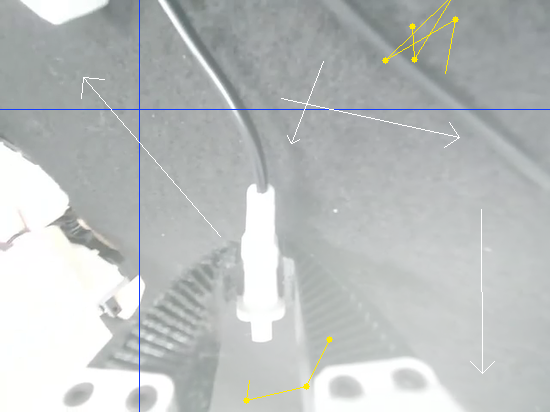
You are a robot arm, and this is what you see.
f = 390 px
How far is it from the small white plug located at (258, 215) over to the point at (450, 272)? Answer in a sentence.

The straight-line distance between the small white plug located at (258, 215) and the point at (450, 272) is 5.7 centimetres.

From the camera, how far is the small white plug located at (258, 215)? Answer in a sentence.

The distance between the camera and the small white plug located at (258, 215) comes out to 11.8 centimetres.

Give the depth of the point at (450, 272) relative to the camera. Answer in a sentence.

The estimated depth of the point at (450, 272) from the camera is 11.1 centimetres.

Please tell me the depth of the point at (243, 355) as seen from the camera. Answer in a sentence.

The point at (243, 355) lies at roughly 19.9 centimetres from the camera.

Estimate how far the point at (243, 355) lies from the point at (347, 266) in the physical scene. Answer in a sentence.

The point at (347, 266) and the point at (243, 355) are 9.8 centimetres apart.

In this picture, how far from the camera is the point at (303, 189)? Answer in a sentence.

The depth of the point at (303, 189) is 12.0 centimetres.

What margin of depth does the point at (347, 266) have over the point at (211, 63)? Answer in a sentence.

Compared with the point at (211, 63), the point at (347, 266) is farther from the lens by 2.4 centimetres.

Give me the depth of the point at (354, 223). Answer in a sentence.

The distance between the lens and the point at (354, 223) is 11.8 centimetres.

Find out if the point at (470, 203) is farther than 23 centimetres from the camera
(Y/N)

N

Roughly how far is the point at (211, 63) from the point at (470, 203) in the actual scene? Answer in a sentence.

The vector from the point at (211, 63) to the point at (470, 203) has a length of 7.5 centimetres.

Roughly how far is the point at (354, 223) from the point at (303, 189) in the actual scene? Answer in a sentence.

The estimated distance from the point at (303, 189) to the point at (354, 223) is 1.8 centimetres.

